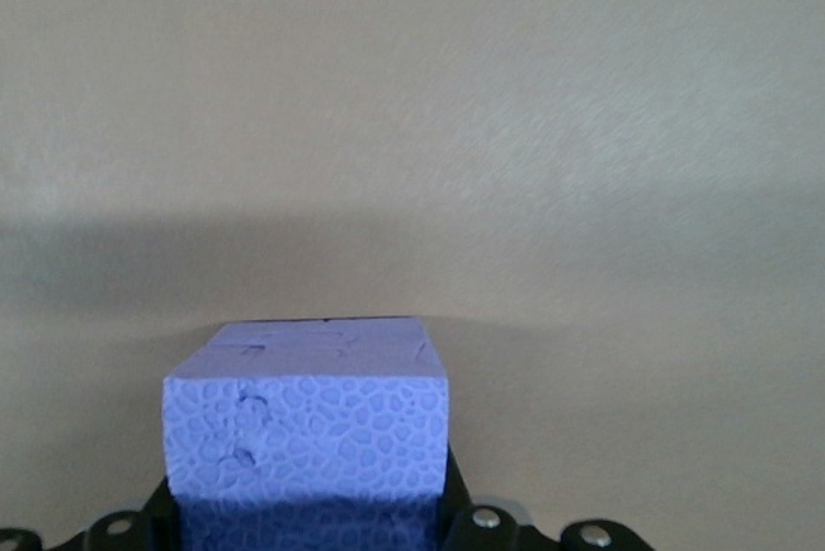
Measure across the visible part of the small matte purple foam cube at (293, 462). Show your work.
Actual span ≈ 5.8 cm
Endpoints: (166, 462), (445, 462)
Span in the image = 445 − 166 = 279 px
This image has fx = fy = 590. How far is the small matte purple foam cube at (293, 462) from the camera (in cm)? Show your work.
Distance from the camera = focal length × actual span / span in the image = 590 × 5.8 / 279 = 12.3 cm
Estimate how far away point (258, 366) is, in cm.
12.8
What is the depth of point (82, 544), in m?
0.110
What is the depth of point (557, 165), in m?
0.181
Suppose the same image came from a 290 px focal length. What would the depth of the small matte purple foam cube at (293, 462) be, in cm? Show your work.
Distance from the camera = focal length × actual span / span in the image = 290 × 5.8 / 279 = 6.0 cm
